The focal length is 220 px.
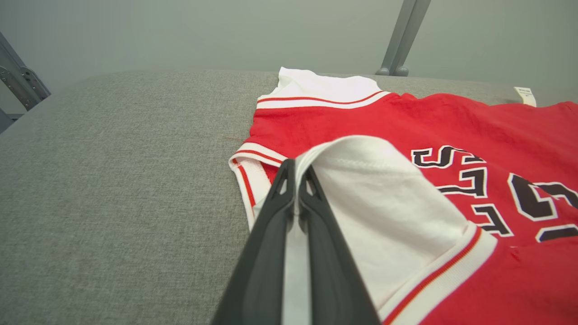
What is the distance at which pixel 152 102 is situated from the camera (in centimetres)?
22.2

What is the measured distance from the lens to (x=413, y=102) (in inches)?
8.64

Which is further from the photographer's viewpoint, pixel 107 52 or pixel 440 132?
pixel 107 52

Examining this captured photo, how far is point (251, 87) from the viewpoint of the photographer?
24.5 centimetres

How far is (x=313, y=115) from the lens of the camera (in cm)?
20.2

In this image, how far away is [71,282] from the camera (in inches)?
4.63

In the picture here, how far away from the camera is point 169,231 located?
5.46 inches

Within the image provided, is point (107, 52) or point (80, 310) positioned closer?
point (80, 310)

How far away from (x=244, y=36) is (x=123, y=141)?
0.381 meters

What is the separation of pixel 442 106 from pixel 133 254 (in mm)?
281

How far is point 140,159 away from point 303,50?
1.496ft

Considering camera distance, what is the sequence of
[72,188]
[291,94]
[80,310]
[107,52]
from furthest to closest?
1. [107,52]
2. [291,94]
3. [72,188]
4. [80,310]

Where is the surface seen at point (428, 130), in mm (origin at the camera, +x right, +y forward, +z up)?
(129, 202, 24)

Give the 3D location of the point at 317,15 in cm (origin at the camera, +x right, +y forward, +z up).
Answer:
(6.1, 46.7, 30.4)

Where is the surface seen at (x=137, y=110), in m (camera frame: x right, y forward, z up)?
(-0.148, 0.214, 0.045)

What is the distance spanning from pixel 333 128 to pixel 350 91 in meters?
0.063

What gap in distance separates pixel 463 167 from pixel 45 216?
30.7 cm

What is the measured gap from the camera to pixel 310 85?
0.230 metres

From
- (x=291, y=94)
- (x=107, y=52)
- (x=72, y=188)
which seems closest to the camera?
(x=72, y=188)

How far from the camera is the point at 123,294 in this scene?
11.6 cm

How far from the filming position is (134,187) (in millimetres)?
158

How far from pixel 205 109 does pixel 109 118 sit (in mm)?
90
